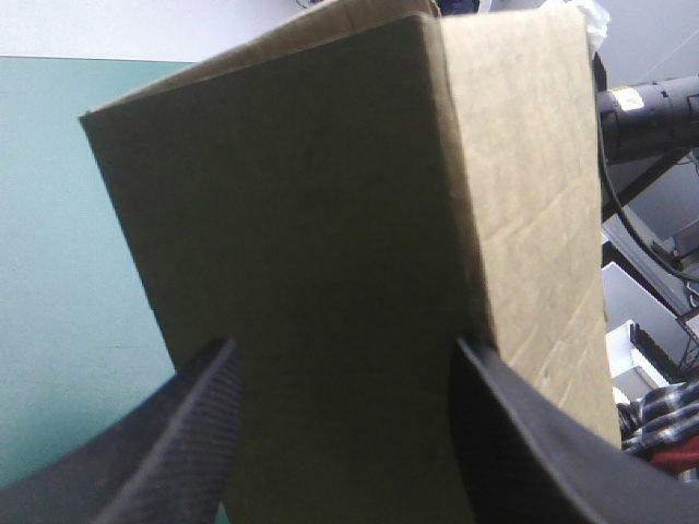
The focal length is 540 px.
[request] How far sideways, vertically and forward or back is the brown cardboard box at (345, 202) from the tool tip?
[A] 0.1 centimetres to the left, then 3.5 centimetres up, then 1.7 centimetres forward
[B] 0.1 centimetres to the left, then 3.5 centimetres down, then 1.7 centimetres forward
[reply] A
